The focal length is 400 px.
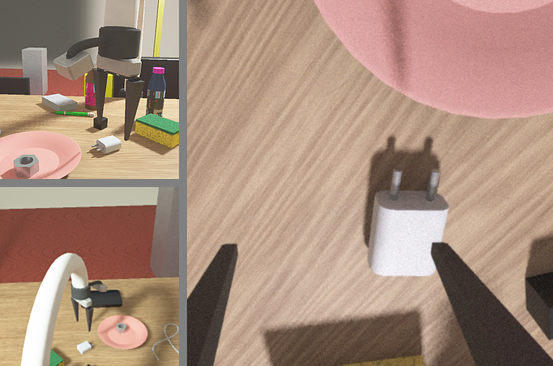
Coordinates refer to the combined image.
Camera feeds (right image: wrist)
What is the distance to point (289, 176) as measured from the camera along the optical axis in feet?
0.66

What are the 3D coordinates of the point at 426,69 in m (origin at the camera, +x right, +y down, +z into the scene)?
(0.024, -0.048, 0.173)

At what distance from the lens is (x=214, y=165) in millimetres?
192

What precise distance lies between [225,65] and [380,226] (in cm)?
10.7

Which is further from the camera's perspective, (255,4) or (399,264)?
(399,264)

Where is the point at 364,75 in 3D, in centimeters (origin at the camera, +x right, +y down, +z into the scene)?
(-0.3, -5.0, 18.6)

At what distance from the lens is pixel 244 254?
218mm

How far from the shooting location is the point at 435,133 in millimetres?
206

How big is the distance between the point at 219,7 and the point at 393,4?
73 mm

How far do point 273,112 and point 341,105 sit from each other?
3.3 centimetres

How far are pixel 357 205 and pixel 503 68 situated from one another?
3.77 inches

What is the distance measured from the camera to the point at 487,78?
0.18 meters

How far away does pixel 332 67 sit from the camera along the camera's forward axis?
0.597ft

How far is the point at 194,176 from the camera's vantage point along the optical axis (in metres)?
0.19

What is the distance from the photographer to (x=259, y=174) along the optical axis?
0.650 ft

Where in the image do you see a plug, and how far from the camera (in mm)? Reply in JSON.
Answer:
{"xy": [406, 228], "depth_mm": 202}
